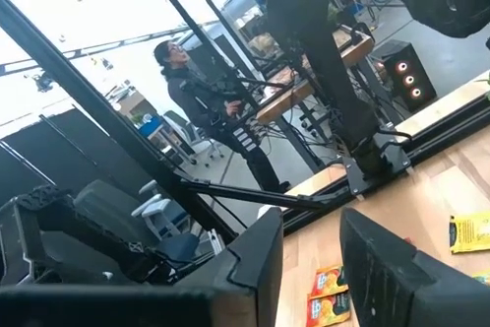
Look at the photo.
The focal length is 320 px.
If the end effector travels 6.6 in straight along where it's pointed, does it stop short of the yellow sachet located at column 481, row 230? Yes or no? yes
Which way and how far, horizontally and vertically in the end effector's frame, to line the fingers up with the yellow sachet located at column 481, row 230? right: 9.9 in, then down: 6.2 in
